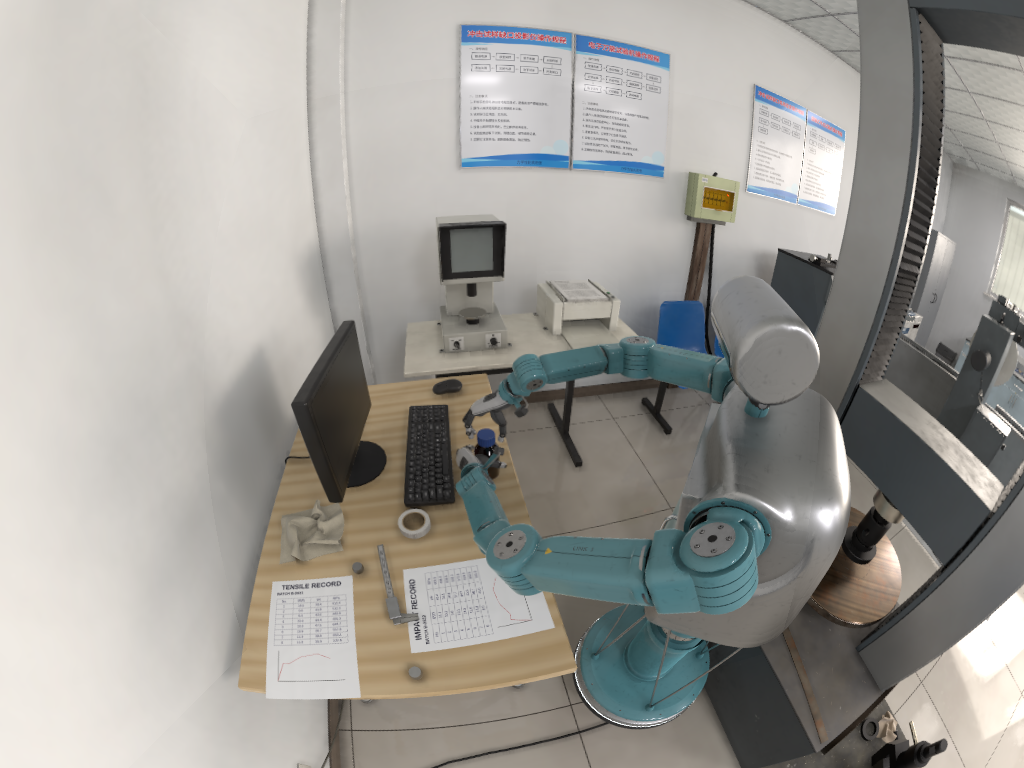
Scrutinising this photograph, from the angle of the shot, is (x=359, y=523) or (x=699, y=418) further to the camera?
(x=699, y=418)

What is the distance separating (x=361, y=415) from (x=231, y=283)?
55.3 cm

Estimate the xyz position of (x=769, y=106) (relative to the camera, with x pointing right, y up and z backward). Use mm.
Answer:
(1746, 1881, -1780)

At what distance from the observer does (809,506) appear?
0.370 metres

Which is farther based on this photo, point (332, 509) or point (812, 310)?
point (812, 310)

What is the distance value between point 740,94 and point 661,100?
0.662 metres

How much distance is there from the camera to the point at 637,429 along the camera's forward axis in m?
2.430

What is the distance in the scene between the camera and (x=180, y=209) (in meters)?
0.594

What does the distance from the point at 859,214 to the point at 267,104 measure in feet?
6.303

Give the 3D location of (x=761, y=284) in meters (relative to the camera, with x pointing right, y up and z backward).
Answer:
(0.354, 0.141, -0.468)

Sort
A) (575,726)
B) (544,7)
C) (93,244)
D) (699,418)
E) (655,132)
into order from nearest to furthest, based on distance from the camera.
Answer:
(93,244), (575,726), (544,7), (655,132), (699,418)

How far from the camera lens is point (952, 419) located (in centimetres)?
132.4

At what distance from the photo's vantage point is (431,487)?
100.7cm

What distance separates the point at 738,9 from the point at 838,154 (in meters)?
1.460

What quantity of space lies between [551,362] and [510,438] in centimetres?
152.1

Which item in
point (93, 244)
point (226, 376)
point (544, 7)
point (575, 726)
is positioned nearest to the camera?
point (93, 244)

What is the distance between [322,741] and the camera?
2.586ft

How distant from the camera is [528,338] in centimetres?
181.3

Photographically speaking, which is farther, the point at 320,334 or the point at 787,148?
the point at 787,148

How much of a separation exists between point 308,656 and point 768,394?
930mm

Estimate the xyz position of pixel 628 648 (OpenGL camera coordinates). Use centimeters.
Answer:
(36.7, -83.4, -100.6)

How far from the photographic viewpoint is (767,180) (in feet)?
6.835

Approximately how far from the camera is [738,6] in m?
1.370
